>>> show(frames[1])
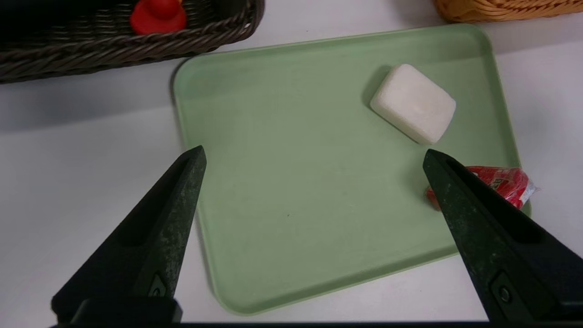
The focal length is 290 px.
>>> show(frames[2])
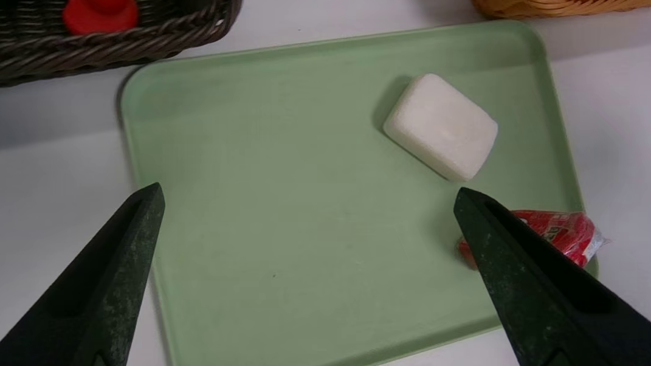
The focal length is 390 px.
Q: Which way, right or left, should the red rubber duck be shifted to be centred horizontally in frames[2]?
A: right
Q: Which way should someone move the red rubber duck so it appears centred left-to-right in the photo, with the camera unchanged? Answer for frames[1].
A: right
